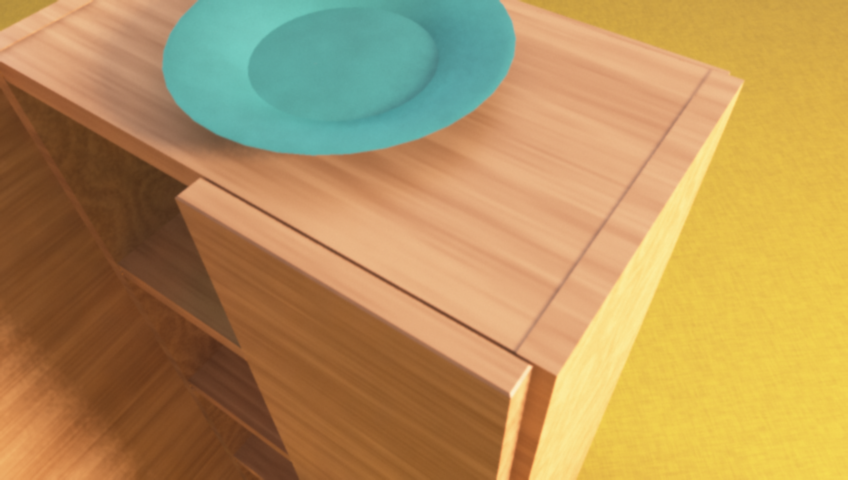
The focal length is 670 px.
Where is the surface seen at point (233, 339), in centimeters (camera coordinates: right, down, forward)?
(-12.1, 6.3, 42.5)

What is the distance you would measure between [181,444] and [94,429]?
128 millimetres

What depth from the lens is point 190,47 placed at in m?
0.312

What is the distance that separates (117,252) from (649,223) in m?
0.363

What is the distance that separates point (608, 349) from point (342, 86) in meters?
0.182

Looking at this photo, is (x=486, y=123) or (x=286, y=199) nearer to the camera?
(x=286, y=199)

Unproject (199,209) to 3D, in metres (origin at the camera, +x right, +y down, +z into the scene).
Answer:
(-0.089, -0.012, 0.265)

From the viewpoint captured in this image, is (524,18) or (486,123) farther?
(524,18)

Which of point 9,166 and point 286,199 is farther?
point 9,166

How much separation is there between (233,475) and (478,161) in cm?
61.8

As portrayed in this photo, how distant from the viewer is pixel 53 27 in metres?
0.351

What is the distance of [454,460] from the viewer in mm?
279

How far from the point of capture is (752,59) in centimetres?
147.3

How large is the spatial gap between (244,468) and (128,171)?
1.458 feet

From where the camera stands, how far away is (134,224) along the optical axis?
46.4 centimetres

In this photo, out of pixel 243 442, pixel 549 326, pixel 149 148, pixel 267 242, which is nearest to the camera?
pixel 549 326

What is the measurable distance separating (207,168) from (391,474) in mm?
183

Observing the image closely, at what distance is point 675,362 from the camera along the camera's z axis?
996 millimetres

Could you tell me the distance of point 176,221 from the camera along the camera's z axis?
0.490 m

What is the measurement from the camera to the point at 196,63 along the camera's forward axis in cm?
30.6

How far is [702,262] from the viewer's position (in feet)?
3.658

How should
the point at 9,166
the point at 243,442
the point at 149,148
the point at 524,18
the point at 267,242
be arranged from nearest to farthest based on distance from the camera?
the point at 267,242
the point at 149,148
the point at 524,18
the point at 9,166
the point at 243,442

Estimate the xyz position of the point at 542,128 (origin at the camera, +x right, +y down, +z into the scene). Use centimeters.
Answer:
(5.2, -4.9, 29.2)
